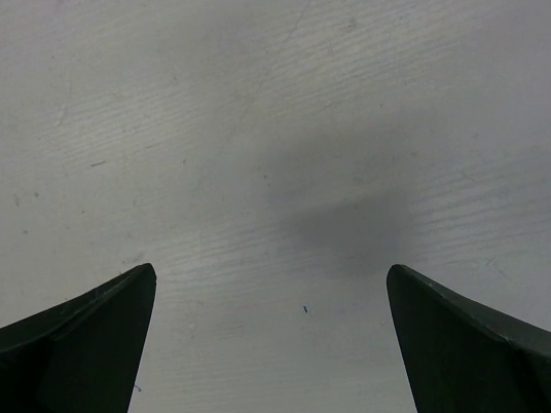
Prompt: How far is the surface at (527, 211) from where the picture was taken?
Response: About 7.5 in.

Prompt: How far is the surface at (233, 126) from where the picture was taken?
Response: About 8.1 in.

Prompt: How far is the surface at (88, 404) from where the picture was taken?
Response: About 3.7 in.

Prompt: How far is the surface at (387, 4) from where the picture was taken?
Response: About 7.1 in.

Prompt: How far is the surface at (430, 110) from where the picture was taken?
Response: About 7.4 in.

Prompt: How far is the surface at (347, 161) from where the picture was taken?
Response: About 7.9 in.

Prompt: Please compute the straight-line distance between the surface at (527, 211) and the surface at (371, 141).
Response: About 3.2 in.

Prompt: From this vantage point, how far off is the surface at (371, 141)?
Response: About 7.7 in.

